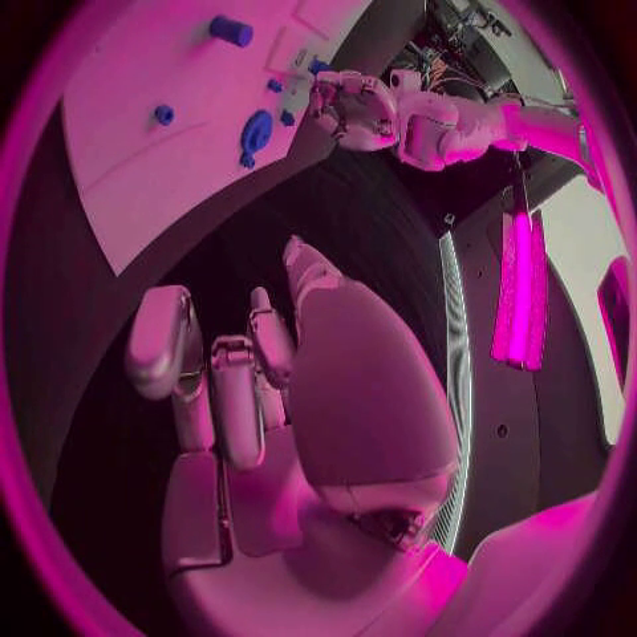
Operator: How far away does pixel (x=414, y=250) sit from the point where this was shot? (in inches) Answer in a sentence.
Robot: The z-distance from the camera to pixel (x=414, y=250) is 61.7 in.
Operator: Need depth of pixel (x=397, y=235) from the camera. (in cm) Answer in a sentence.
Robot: Measured from the camera, pixel (x=397, y=235) is 143.9 cm away.
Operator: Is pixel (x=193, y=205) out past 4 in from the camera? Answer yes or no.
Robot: Yes
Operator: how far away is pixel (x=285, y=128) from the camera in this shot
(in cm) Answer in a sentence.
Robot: In camera coordinates, pixel (x=285, y=128) has a depth of 27.8 cm.
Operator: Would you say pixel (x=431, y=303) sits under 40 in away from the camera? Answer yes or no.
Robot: No
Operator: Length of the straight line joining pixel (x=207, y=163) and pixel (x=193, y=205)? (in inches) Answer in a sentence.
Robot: The vector from pixel (x=207, y=163) to pixel (x=193, y=205) has a length of 2.2 in.
